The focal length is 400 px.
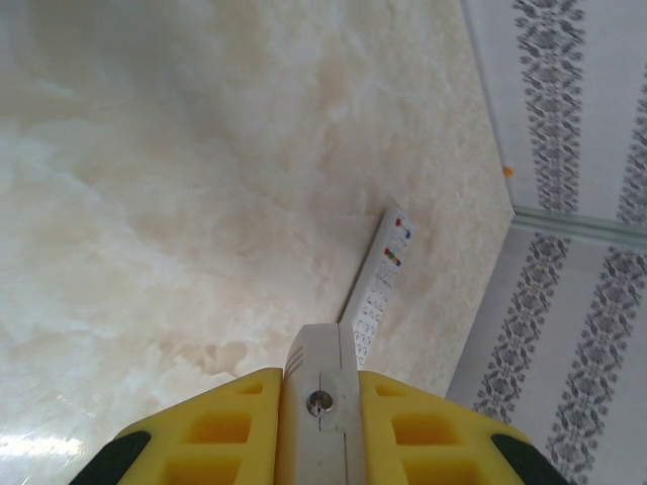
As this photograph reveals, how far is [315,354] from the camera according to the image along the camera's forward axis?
86 millimetres

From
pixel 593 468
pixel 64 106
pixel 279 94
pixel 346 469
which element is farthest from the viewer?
pixel 593 468

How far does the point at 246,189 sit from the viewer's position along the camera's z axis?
0.853 feet

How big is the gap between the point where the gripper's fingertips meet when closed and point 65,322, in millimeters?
159

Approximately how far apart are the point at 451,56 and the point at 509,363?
602mm

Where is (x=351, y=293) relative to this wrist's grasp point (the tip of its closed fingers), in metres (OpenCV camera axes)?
(0.033, 0.013, 0.298)

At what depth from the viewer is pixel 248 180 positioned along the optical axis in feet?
0.853

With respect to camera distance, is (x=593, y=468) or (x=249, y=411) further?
(x=593, y=468)

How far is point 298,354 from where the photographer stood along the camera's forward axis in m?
0.088

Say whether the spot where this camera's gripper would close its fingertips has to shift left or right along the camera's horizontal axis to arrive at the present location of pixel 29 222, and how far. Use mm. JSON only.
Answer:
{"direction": "left", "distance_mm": 126}

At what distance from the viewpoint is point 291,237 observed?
30.5 centimetres

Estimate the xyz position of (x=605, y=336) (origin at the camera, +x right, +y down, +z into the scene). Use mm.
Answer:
(526, 166, 718)

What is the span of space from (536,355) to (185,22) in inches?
31.90

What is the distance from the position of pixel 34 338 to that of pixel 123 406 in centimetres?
6.9

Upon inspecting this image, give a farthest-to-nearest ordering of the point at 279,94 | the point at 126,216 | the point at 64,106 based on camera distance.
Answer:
the point at 279,94 → the point at 126,216 → the point at 64,106

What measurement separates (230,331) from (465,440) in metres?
0.235

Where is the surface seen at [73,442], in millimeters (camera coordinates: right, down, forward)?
(-130, 105, 210)

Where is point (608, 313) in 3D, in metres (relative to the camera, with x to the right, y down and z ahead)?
(0.540, 0.126, 0.729)

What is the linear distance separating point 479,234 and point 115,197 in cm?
60.3

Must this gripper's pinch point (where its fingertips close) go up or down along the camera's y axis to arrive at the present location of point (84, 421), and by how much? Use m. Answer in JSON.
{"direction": "down", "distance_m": 0.060}

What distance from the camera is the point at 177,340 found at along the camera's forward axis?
0.808 feet

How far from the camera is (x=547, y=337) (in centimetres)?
76.1

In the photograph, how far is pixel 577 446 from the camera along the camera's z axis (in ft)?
2.211

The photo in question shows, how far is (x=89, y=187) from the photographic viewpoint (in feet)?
0.613

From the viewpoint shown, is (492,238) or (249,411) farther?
(492,238)

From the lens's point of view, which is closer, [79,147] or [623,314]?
[79,147]

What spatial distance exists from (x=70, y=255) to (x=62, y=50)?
9.0 cm
